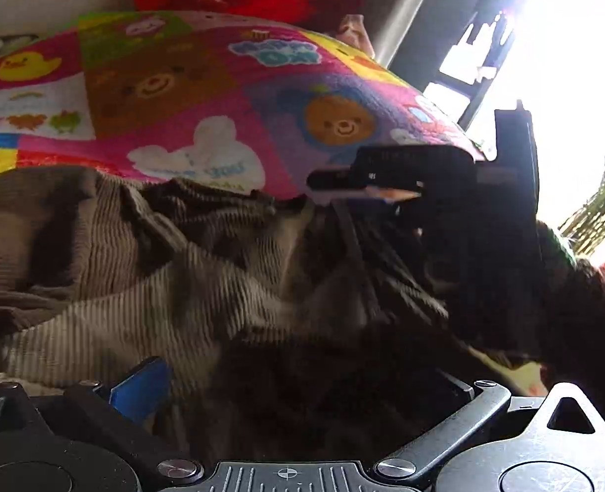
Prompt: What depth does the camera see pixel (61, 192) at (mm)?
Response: It's about 198 mm away.

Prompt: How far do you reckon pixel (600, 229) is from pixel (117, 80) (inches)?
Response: Somewhere around 78.6 in.

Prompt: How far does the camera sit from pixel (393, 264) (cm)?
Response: Its depth is about 30.3 cm.

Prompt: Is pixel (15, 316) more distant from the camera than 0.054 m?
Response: yes

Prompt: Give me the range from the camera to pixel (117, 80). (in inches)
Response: I'd estimate 17.5 in.

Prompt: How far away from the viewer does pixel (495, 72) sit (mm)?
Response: 2295 mm from the camera.

